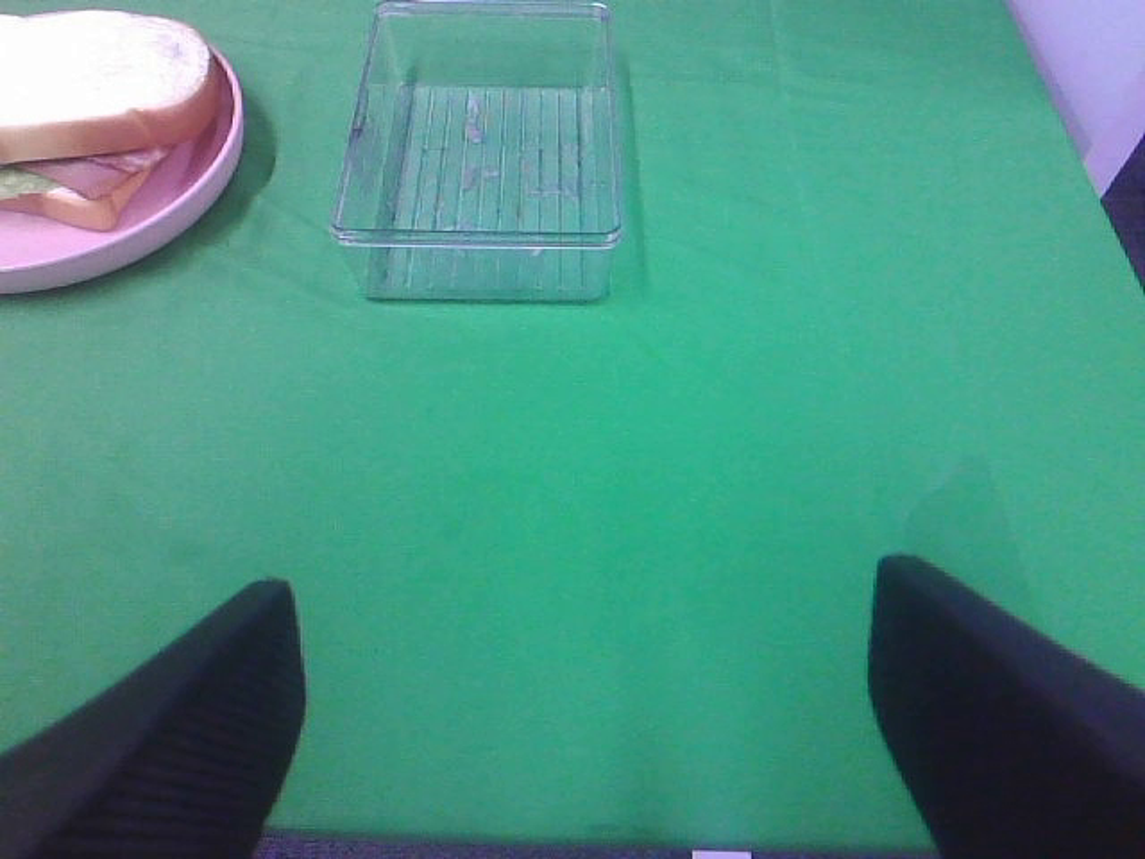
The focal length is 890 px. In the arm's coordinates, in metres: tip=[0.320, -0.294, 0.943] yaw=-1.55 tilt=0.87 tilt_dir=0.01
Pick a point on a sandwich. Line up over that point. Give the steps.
Sandwich: pixel (99, 101)
Spot straight below the gripper: (543, 791)
Gap right in the picture ≈ -0.223 m
Gap up in the picture ≈ 0.313 m
Picture right, in the arm's axes = (cos(yaw), sin(yaw)) = (cos(-1.55), sin(-1.55)) = (0.021, -1.000)
Picture up, in the arm's axes = (-sin(yaw), cos(yaw)) = (1.000, 0.021)
Move = gap right × picture right + gap up × picture up = -0.223 × (0.021, -1.000) + 0.313 × (1.000, 0.021) = (0.308, 0.230) m
Goal = tip + move = (0.320, -0.294) + (0.308, 0.230) = (0.628, -0.064) m
Length of the move = √(0.308² + 0.230²) = 0.384 m
Lined up to begin with (within 0.02 m)? 0.384 ≥ 0.02, so no
